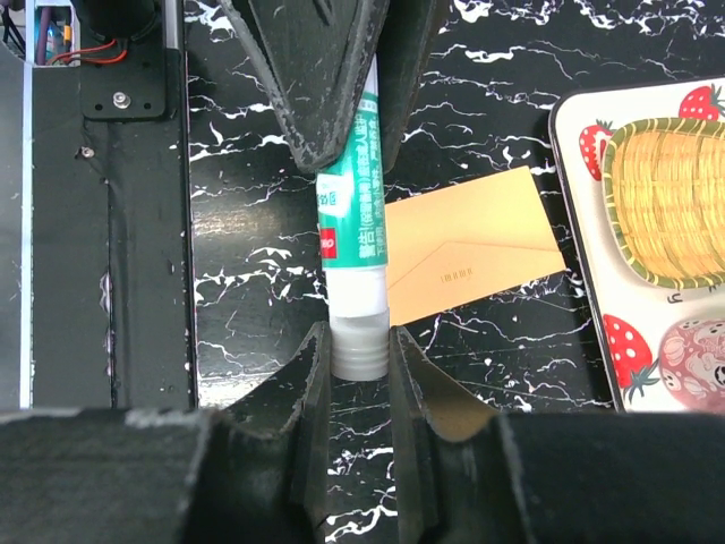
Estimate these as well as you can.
(1) What is the direct line distance between point 432,162 and point 327,258?
Options: 215 mm | 330 mm
Solution: 330 mm
(2) Has point 327,258 got more than 89 mm of space between it and the camera?
Options: Yes | No
Solution: Yes
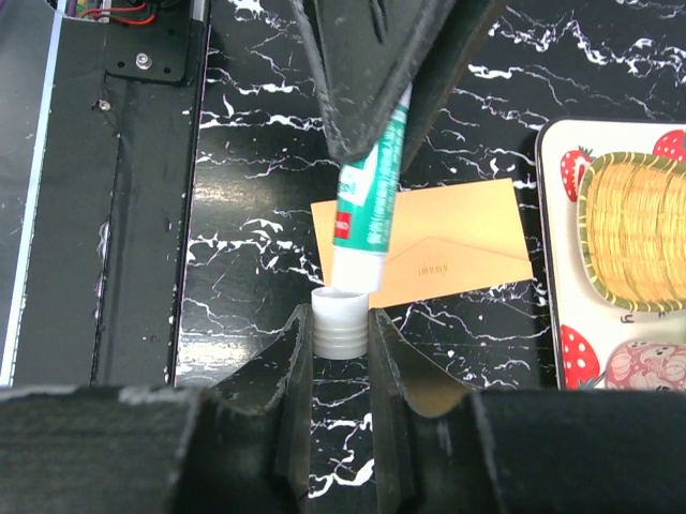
(3) What is the direct line distance between point 504,229 and point 345,319?
Options: 251 mm | 352 mm
Solution: 352 mm
(4) Has point 73,166 got more than 150 mm of space between it and the camera?
Options: Yes | No
Solution: Yes
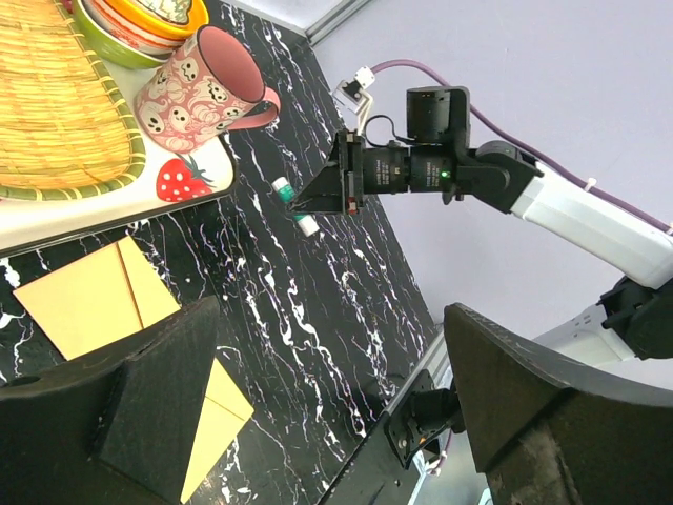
(5) What is the direct line distance between point 111,365 and point 378,347?
Options: 189 mm | 342 mm | 618 mm
Solution: 618 mm
(6) Has point 111,365 got more than 60 mm of space between it and the camera?
Options: Yes | No
Solution: Yes
